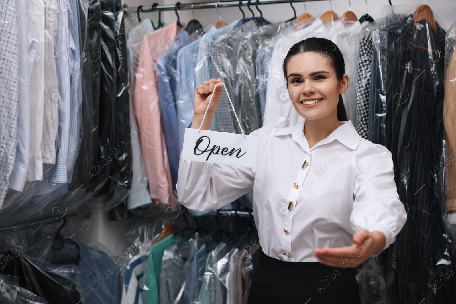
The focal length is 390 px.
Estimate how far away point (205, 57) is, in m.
1.622
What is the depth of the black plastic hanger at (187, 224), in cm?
177.1
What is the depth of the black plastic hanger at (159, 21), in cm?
189.6
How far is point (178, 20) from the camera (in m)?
1.801
